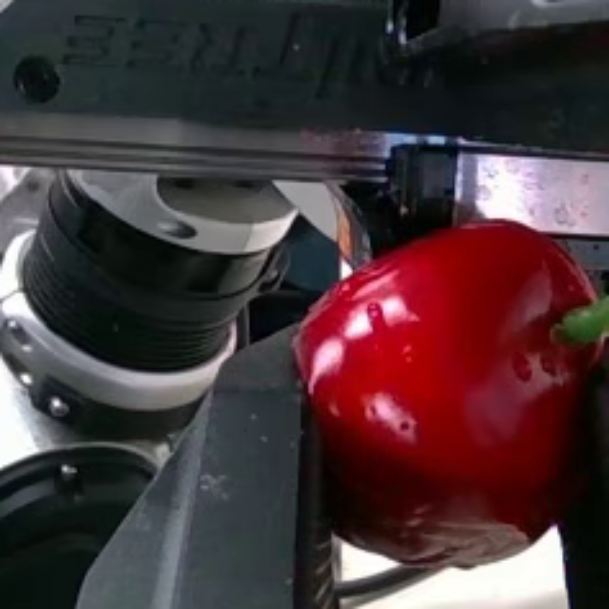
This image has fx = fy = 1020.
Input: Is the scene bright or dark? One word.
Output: Bright
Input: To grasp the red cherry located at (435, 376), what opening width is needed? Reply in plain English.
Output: Just about 0.9 inches.
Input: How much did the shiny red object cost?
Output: I can't tell its price from the photo.
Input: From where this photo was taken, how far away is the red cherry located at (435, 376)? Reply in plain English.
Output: It's 2.9 inches away.
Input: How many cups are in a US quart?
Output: There are four cups in a US quart.
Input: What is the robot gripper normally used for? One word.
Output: Grasping
